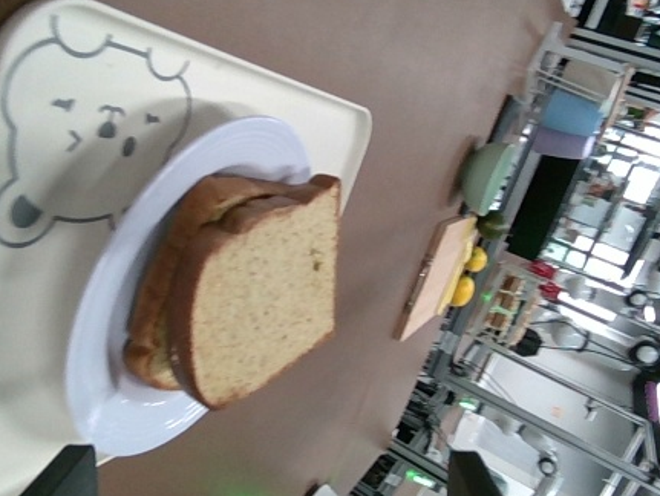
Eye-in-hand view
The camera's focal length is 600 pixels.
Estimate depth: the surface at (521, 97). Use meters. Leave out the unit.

1.174

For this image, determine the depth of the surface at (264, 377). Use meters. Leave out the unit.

0.356

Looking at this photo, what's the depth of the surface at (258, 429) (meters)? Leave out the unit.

0.646

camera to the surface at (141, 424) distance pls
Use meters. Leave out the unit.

0.360

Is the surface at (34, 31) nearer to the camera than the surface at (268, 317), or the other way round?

surface at (34, 31)

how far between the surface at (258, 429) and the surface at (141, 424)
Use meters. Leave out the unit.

0.302

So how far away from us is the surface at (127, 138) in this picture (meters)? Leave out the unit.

0.293

